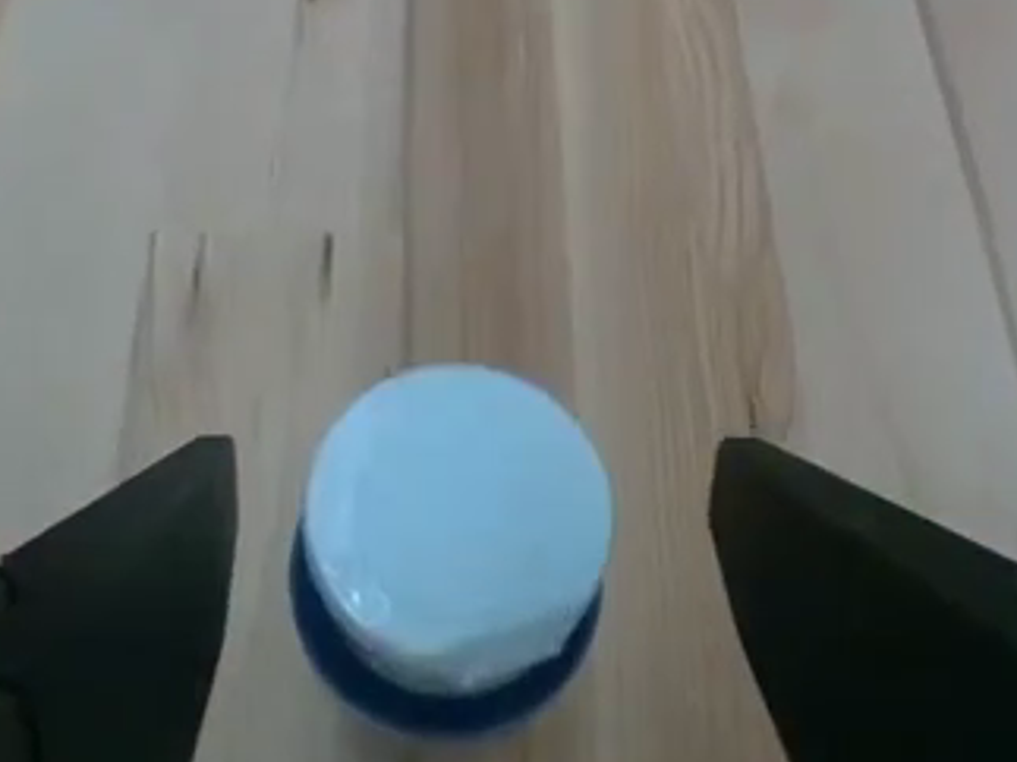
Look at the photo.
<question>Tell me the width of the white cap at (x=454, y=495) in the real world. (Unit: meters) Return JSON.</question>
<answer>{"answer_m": 0.026}</answer>
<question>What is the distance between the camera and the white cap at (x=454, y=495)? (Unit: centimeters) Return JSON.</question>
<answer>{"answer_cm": 8.8}</answer>
